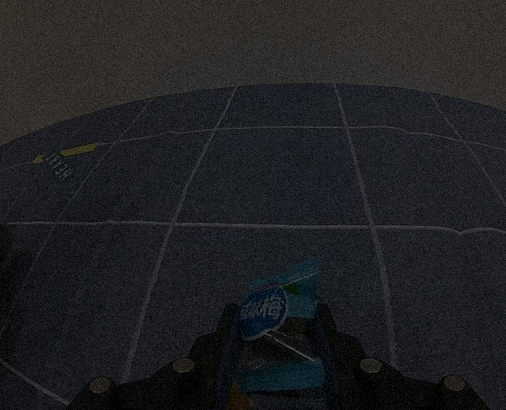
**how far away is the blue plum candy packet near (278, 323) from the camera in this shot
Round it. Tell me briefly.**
9 cm from the camera.

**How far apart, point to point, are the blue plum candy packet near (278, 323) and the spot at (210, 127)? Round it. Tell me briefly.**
Just about 22 cm.

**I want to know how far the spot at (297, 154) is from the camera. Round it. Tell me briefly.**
About 22 cm.

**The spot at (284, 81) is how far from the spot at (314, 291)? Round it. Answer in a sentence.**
They're about 31 cm apart.

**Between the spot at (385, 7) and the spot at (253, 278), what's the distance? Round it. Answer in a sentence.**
The distance is about 33 cm.

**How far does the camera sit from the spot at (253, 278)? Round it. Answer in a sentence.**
It's about 14 cm away.

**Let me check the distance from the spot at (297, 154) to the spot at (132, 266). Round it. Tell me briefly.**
Estimated: 15 cm.

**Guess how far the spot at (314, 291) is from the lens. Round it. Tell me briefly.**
Somewhere near 10 cm.

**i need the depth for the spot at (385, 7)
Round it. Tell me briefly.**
Approximately 25 cm.

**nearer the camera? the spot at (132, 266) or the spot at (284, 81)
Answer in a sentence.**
Pretty sure it's the spot at (132, 266).

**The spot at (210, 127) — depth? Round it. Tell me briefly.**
Close to 27 cm.

